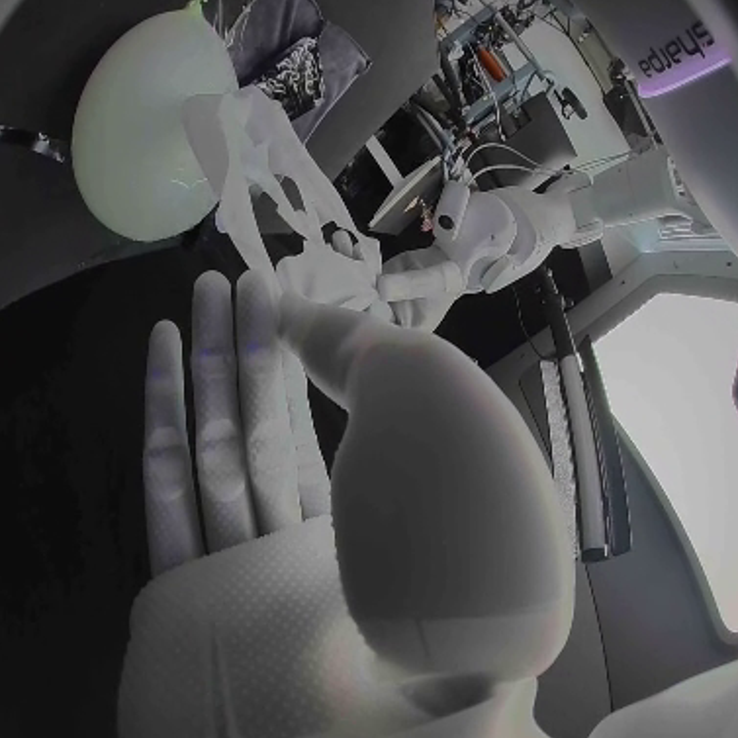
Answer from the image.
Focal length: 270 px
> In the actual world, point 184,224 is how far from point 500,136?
Approximately 153.7 cm
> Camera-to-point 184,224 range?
Approximately 20.3 cm
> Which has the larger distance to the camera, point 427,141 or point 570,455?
Point 427,141
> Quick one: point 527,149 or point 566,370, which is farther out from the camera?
Point 527,149
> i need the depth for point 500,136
Approximately 111.4 cm
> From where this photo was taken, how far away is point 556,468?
Approximately 42.2 cm
